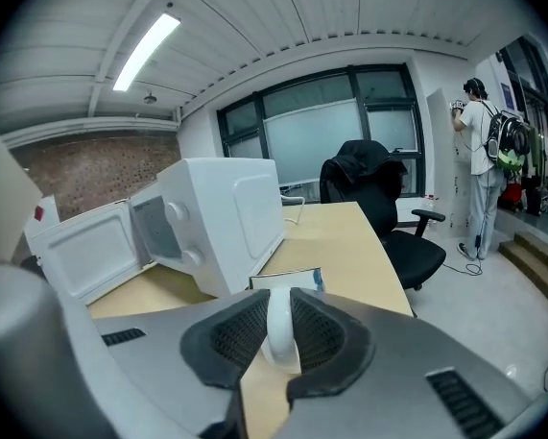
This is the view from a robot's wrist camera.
Can you measure pixel (375, 182) to pixel (399, 132)? (in feet) Round it.

Approx. 5 ft

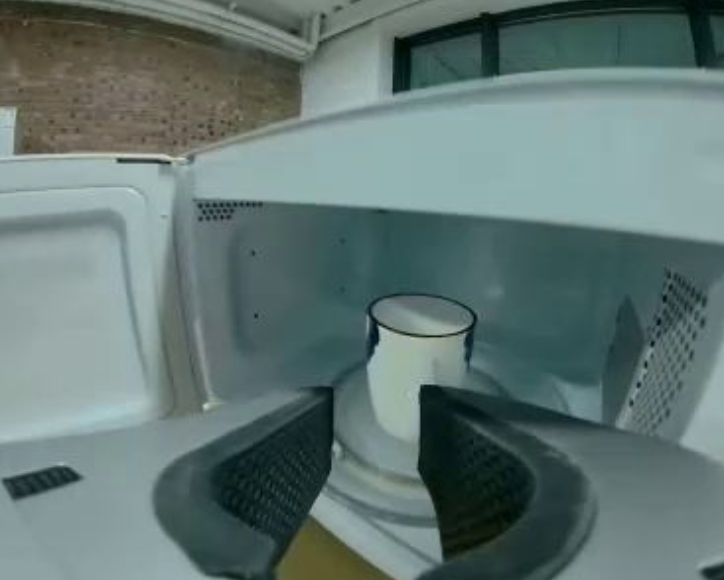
Can you measure pixel (575, 18) to pixel (292, 70)? (in feet) Round it.

Approx. 9 ft

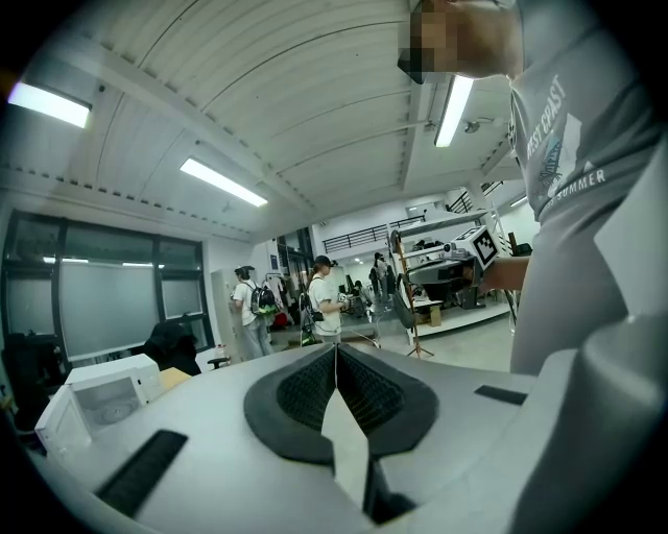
Can you measure pixel (336, 202) to pixel (320, 295)? (in feet) Round it.

Approx. 7 ft

